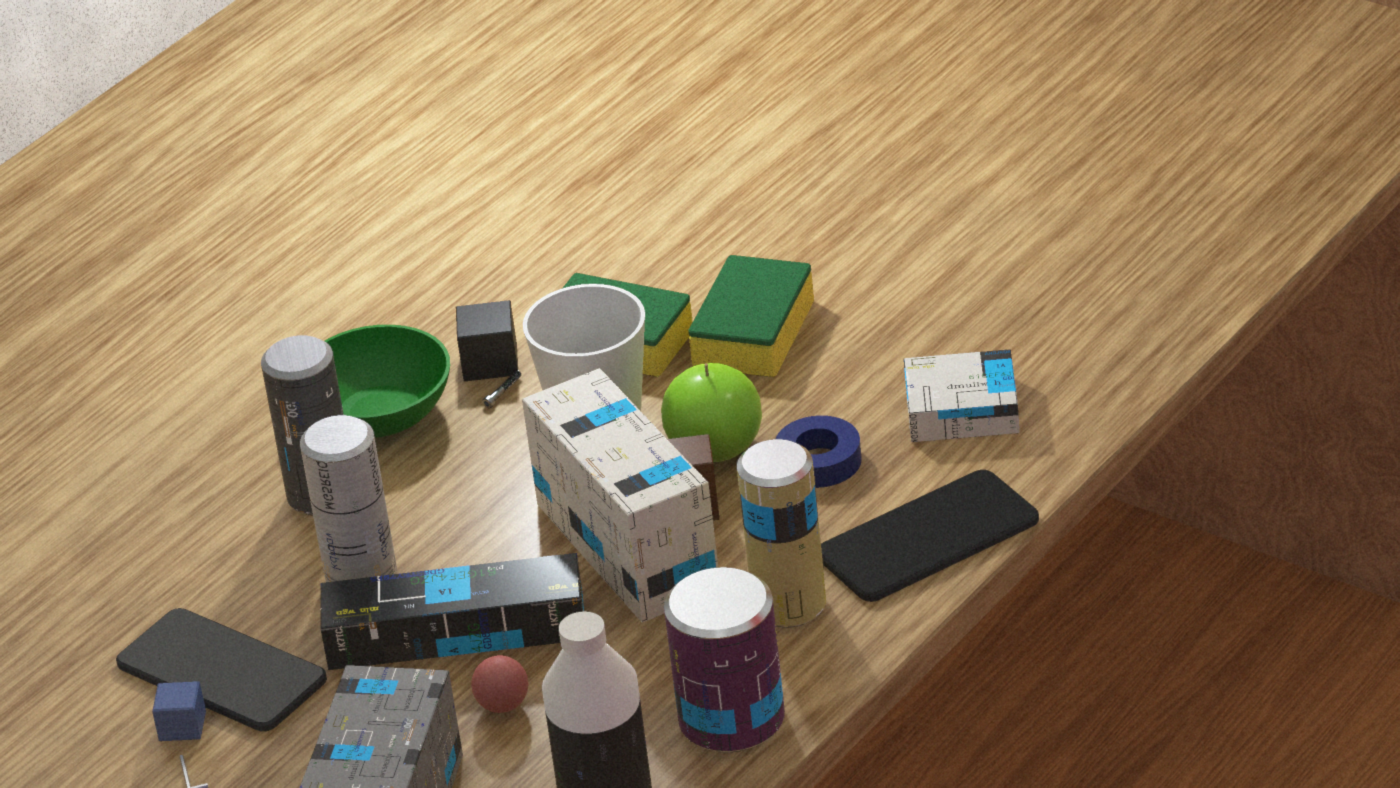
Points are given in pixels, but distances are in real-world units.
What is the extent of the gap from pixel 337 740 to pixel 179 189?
2.740ft

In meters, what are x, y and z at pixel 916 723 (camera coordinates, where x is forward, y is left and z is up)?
(3.923, -0.199, -0.303)

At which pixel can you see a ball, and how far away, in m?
[499, 684], 2.963 m

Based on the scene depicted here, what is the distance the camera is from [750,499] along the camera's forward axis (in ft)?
9.742

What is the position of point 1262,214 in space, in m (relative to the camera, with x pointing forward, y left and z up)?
(3.390, -0.447, 0.143)

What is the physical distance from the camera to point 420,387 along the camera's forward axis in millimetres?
3293

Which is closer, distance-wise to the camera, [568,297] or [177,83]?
[568,297]

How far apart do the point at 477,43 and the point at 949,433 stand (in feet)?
2.379

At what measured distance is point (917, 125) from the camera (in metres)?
3.540

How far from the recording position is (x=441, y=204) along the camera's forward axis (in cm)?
351.1

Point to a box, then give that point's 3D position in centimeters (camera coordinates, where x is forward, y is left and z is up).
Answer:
[961, 395], at (318.9, -19.5, -0.1)

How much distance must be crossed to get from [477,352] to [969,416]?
392 millimetres

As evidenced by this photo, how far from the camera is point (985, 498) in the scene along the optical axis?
3118 millimetres

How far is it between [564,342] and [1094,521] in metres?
1.037

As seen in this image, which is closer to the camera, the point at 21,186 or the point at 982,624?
the point at 21,186

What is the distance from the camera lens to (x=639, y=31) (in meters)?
3.700

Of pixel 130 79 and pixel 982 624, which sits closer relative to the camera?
pixel 130 79

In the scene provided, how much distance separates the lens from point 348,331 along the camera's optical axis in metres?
3.303

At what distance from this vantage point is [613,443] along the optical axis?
306.2 centimetres
